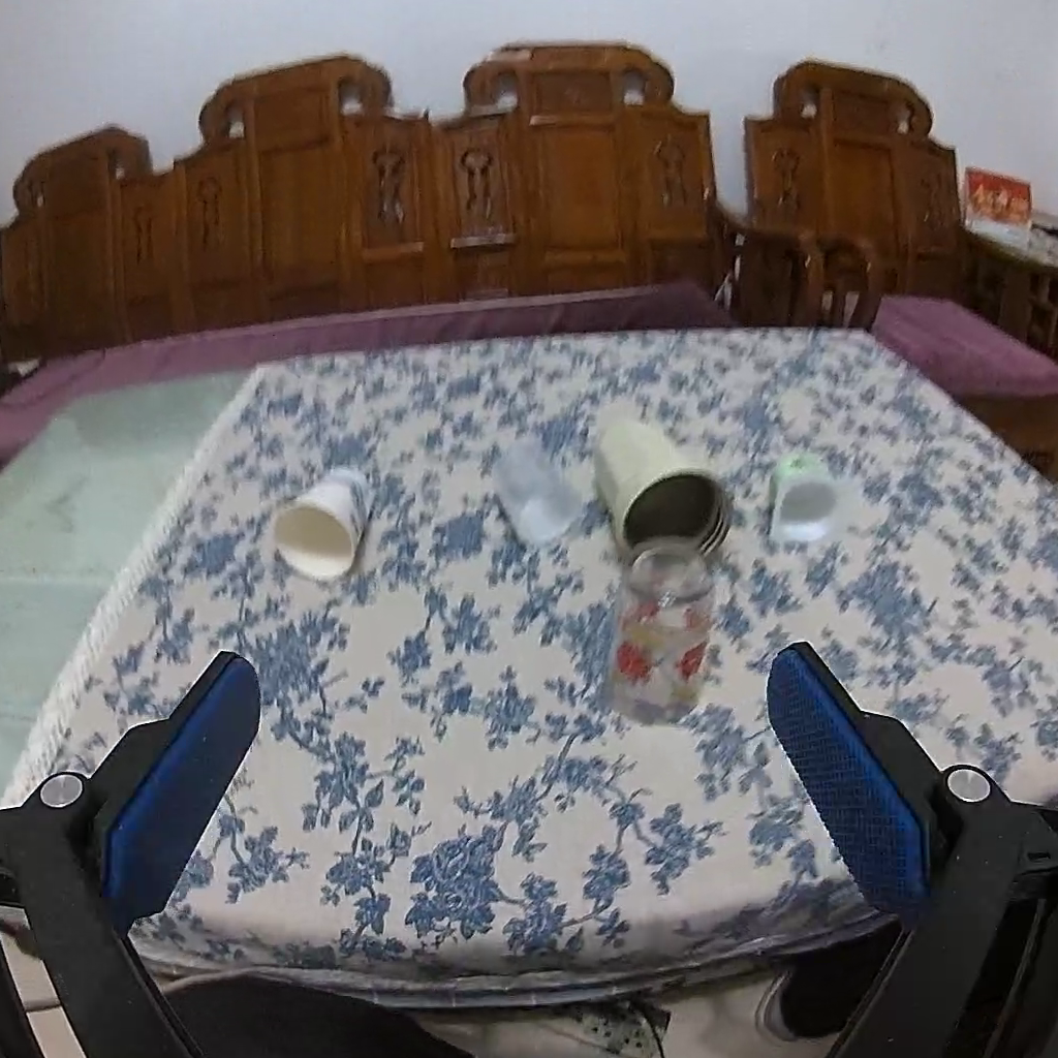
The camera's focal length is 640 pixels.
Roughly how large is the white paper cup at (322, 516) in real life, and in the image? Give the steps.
Actual size ≈ 9.7 cm
Edges: (303, 575), (338, 468)
Size in pixels = √((338 - 303)² + (575 - 468)²) = 113 px
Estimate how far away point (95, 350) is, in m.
1.507
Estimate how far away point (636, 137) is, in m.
1.405
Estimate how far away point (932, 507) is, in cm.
53.0
